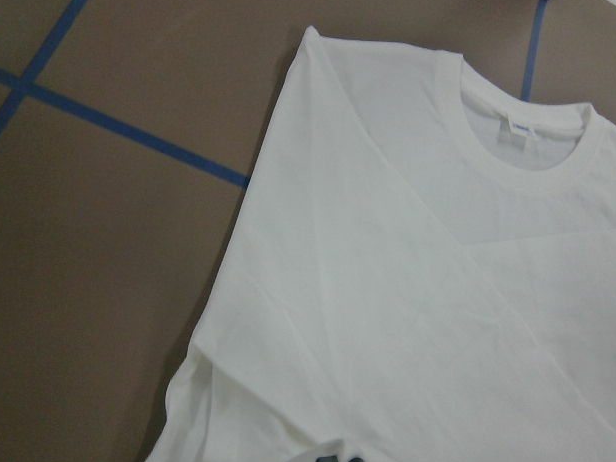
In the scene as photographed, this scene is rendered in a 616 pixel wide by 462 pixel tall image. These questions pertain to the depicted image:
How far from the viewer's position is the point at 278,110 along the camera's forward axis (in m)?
0.38

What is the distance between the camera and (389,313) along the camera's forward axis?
1.146ft

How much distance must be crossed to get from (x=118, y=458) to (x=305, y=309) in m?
0.15

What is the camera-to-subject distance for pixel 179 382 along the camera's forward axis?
29.4 centimetres

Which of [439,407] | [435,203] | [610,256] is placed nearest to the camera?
[439,407]

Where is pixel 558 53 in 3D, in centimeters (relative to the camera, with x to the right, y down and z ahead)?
(27.0, -19.1, 50.2)

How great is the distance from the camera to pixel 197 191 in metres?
0.34

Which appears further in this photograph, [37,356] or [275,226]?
[275,226]

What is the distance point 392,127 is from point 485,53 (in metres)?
0.15

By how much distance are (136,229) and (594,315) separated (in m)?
0.39

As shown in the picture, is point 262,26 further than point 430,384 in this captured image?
Yes

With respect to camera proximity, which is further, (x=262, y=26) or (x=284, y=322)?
(x=262, y=26)

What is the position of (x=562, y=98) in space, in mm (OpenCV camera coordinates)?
(264, -137, 482)

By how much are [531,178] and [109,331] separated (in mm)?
377

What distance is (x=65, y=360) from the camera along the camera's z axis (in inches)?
11.33

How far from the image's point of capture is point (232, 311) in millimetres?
315

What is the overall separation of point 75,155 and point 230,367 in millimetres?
182

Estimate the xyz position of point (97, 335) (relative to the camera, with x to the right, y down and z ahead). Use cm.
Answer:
(-13.5, 6.7, 29.7)

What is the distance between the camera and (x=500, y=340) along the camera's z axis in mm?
371

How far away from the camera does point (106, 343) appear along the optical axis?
0.30m

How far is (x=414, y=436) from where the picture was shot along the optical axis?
1.084ft

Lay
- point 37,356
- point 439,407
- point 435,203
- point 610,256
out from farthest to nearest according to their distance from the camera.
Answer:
point 610,256 > point 435,203 > point 439,407 > point 37,356

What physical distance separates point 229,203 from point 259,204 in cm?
2.2
